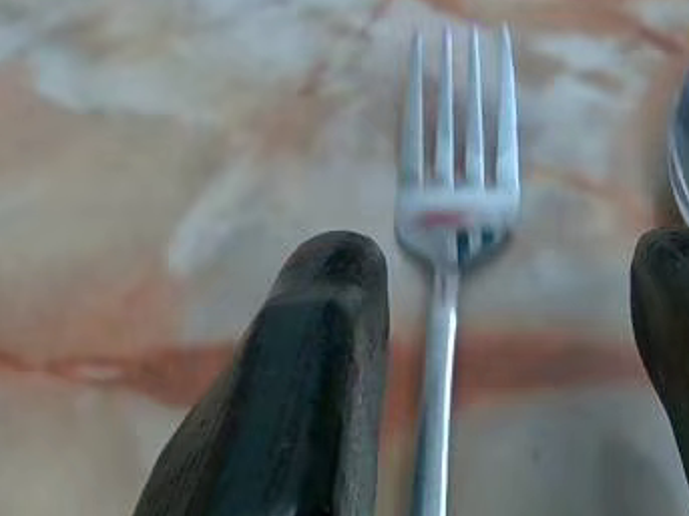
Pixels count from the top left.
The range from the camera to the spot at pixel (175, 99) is 18 cm.
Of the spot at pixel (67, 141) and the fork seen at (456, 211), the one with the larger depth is the spot at pixel (67, 141).
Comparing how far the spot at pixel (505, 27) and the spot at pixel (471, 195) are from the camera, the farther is the spot at pixel (505, 27).
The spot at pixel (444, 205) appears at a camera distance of 14 cm.
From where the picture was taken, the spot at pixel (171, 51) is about 19 cm away.
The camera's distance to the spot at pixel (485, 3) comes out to 19 cm.
